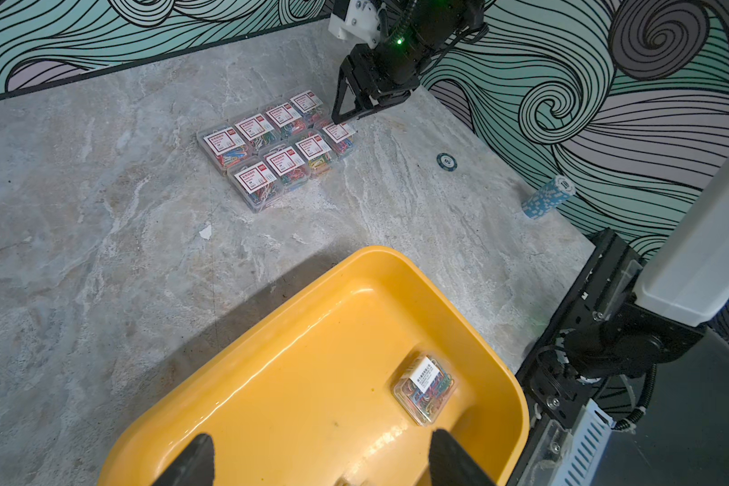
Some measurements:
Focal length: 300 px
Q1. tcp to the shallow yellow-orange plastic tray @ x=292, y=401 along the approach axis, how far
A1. approximately 16.6 cm

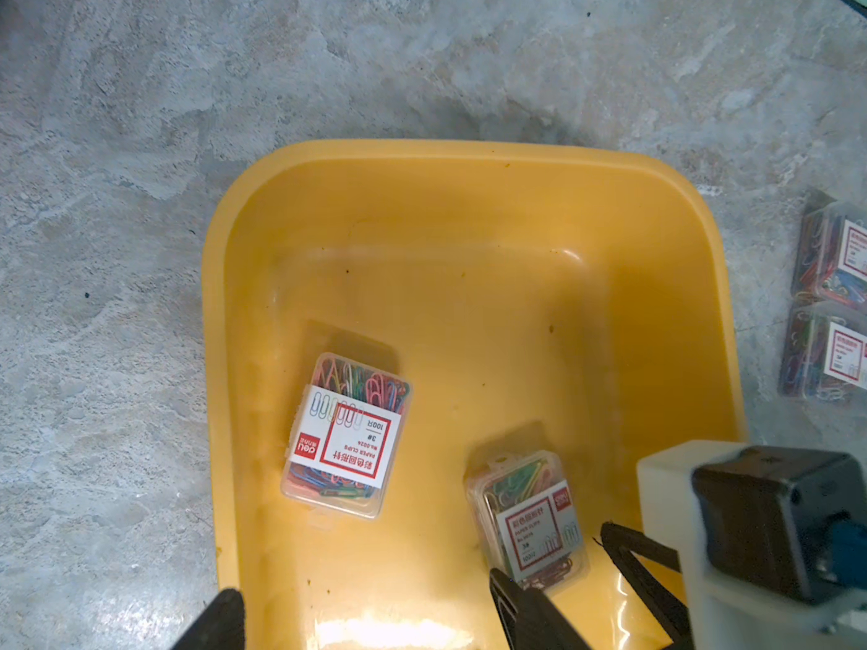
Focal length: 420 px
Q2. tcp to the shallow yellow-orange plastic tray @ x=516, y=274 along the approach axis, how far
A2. approximately 19.4 cm

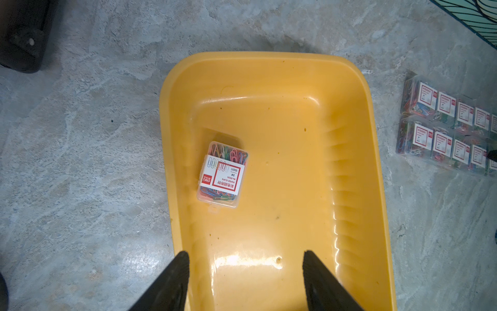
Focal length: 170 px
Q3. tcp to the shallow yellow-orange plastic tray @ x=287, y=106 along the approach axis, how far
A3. approximately 20.8 cm

